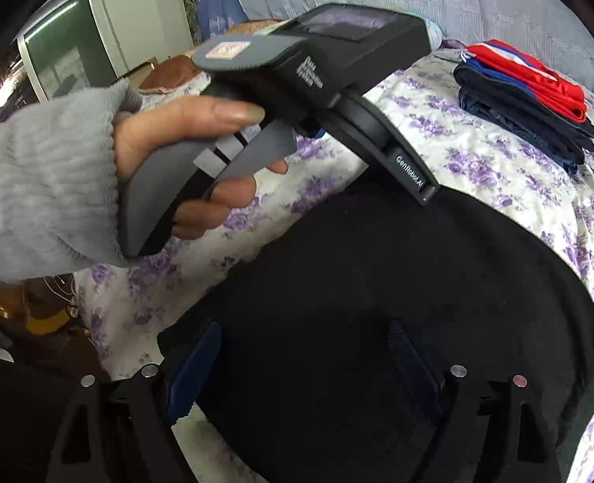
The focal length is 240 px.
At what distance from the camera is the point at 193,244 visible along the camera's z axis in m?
0.192

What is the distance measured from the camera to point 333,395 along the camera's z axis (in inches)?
3.90

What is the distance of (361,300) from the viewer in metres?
0.126

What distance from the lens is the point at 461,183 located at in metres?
0.186

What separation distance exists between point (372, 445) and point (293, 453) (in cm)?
3.9

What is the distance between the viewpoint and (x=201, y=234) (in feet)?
0.422

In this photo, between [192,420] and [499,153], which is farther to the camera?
[499,153]

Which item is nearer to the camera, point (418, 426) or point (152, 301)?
point (418, 426)

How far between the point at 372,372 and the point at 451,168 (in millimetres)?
206

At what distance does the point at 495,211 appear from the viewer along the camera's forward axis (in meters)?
0.142

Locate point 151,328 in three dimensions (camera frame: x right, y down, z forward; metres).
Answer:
(-0.110, 0.063, 0.150)

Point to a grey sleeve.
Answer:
(47, 177)

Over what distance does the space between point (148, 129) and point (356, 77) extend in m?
0.089

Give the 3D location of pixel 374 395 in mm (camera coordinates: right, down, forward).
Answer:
(37, 74, 95)

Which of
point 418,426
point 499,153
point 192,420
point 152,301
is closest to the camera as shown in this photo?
point 418,426

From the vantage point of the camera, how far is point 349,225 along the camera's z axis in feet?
0.502

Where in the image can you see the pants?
(381, 287)

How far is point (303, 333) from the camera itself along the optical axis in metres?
0.120

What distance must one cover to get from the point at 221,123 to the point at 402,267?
120 mm
